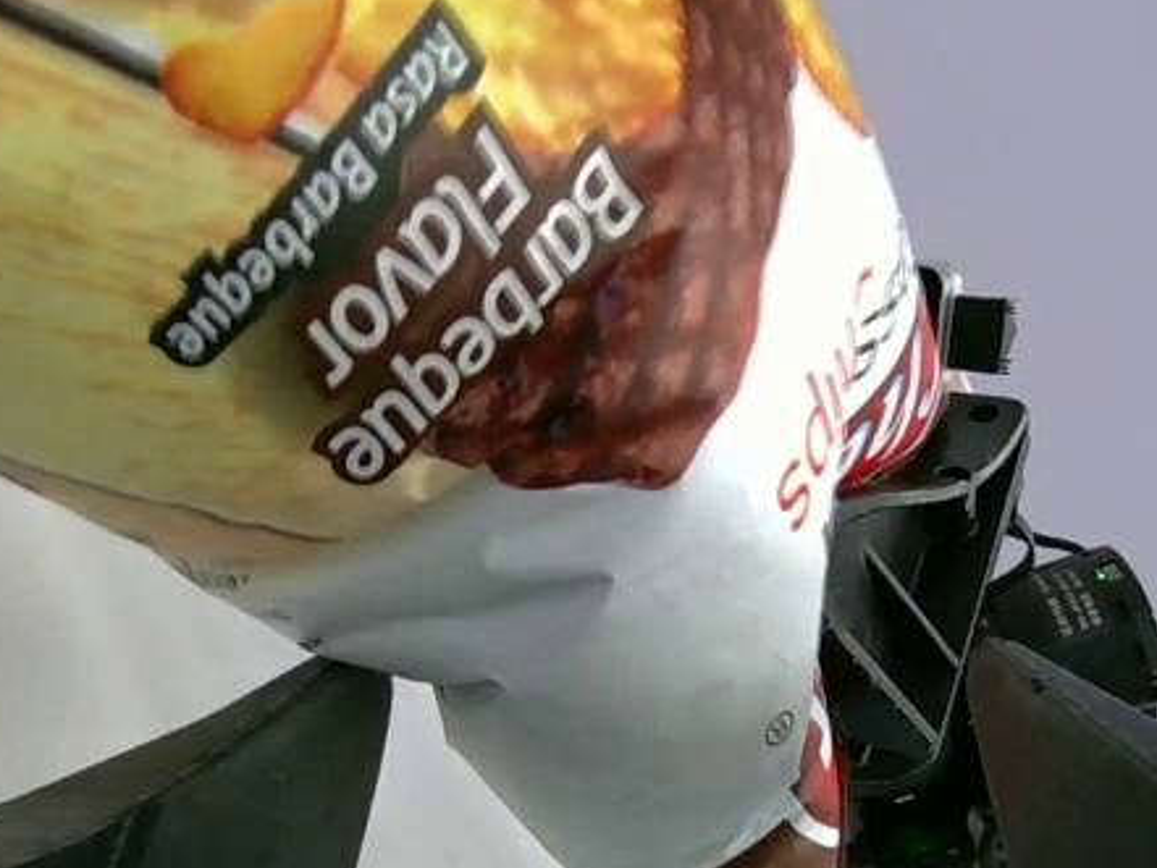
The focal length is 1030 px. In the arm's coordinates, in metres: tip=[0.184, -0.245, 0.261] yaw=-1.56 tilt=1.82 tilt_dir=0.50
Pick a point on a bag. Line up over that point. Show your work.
Bag: at (428, 268)
Going straight down, the gripper lands at: (686, 674)
Gap right in the image ≈ -0.062 m
Gap up in the image ≈ -0.043 m (measured in the arm's xy plane; from this camera angle, the point appears above the landing spot)
Image right, in the arm's axes = (cos(yaw), sin(yaw)) = (cos(-1.56), sin(-1.56)) = (0.011, -1.000)
Image up, in the arm's axes = (-sin(yaw), cos(yaw)) = (1.000, 0.011)
Move = gap right · image right + gap up · image up = -0.062 · (0.011, -1.000) + (-0.043) · (1.000, 0.011) = (-0.044, 0.062) m
New position = tip + move = (0.184, -0.245) + (-0.044, 0.062) = (0.140, -0.183) m
Length of the move = √((-0.044)² + 0.062²) = 0.076 m
Lined up to begin with (within 0.02 m)? 0.076 ≥ 0.02, so no
